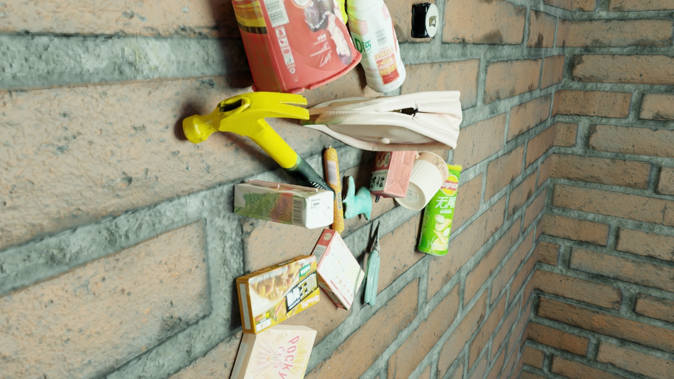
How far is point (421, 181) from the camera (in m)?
0.96
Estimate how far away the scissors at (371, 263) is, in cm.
94.2
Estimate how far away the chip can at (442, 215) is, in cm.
114.1
